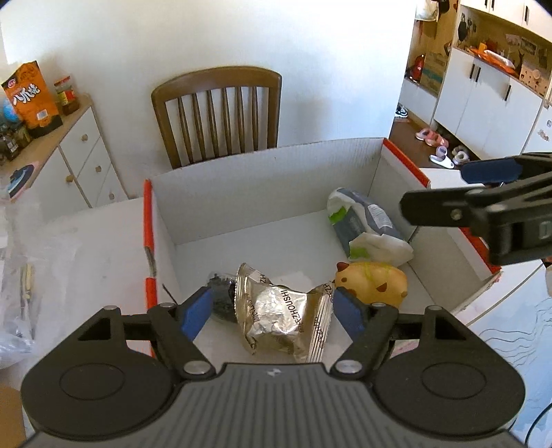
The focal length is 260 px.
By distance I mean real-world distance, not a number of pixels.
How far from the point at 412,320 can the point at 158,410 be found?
0.287 feet

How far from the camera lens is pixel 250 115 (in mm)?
903

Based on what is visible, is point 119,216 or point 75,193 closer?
point 119,216

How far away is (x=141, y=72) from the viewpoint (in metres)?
0.68

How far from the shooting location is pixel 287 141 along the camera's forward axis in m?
1.06

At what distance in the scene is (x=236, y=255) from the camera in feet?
0.97

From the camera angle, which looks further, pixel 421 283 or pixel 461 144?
pixel 461 144

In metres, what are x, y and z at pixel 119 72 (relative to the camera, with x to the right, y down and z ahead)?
(-0.532, -0.545, 0.652)

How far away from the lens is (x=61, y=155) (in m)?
0.51

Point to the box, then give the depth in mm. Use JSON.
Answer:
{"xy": [262, 179], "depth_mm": 274}

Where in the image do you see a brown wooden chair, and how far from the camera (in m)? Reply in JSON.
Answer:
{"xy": [217, 114], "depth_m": 0.892}

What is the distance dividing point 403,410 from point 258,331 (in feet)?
0.56

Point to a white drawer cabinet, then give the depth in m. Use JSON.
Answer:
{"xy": [80, 157], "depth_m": 0.626}

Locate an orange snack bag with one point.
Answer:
(32,97)

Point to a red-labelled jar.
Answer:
(66, 95)

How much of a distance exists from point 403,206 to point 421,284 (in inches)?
7.68

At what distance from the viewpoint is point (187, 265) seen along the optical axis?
287 mm

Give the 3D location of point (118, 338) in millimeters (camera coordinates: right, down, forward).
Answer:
(-51, 36, 68)

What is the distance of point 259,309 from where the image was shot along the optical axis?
0.692ft

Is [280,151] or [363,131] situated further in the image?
[363,131]

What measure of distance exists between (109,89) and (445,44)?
258.4 centimetres

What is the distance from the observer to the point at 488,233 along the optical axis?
0.07m

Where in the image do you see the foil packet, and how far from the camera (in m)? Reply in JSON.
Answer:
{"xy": [284, 315], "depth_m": 0.209}
